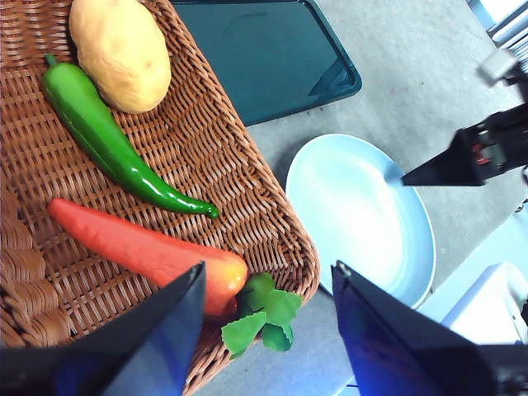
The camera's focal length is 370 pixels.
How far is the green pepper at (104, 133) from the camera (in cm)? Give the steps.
True size ≈ 14.1 cm
Edges: (45, 72), (181, 212)
Size in the image = √((181 − 45)² + (212 − 72)²) = 195 px
Depth = focal length × true size / size in the image = 370 × 14.1 / 195 = 26.8 cm
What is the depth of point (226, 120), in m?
0.30
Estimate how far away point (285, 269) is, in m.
0.30
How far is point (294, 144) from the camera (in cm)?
41.4
